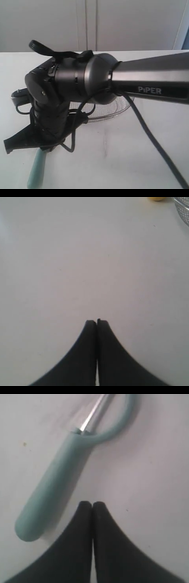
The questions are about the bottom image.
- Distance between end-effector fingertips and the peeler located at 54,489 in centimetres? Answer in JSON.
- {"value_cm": 6.9}
